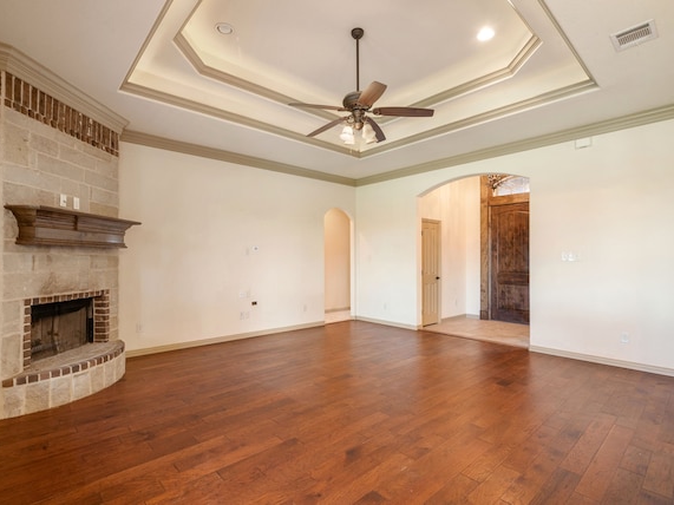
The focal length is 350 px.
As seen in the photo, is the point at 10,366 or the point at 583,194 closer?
the point at 10,366

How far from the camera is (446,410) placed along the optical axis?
10.2 feet

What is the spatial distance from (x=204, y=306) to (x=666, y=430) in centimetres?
528

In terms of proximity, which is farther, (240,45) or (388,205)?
(388,205)

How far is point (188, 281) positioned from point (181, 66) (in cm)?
286

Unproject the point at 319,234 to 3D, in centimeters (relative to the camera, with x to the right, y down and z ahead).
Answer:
(-35, -36, 689)

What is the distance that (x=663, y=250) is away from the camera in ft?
13.2

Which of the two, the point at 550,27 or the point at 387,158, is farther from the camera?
the point at 387,158

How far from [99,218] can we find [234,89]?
2070 mm

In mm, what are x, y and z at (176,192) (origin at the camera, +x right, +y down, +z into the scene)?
(-2328, -864, 5042)

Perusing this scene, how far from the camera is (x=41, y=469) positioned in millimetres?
2220

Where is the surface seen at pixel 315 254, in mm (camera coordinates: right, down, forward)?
(-419, 34, 6840)

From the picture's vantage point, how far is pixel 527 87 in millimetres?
3968

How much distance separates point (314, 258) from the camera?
6824 mm

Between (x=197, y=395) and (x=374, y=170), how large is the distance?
4.97 meters

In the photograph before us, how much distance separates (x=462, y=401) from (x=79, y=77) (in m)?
4.71

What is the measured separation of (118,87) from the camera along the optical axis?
11.4ft

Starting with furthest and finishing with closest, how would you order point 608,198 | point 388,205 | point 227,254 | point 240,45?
point 388,205, point 227,254, point 608,198, point 240,45

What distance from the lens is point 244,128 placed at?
178 inches

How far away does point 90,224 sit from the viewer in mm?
3565

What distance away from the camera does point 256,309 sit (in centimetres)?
593

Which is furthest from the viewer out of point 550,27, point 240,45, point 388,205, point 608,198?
point 388,205

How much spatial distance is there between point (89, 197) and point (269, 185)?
2825 mm
